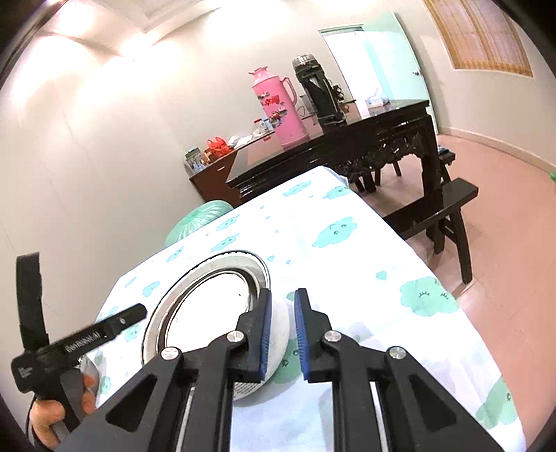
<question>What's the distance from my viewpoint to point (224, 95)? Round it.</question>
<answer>2.3 m</answer>
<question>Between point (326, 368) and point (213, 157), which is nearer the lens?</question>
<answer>point (326, 368)</answer>
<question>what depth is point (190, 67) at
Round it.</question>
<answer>2.0 m</answer>
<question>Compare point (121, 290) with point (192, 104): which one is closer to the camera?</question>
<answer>point (121, 290)</answer>
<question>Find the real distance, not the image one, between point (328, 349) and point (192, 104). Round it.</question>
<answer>3.1 m</answer>
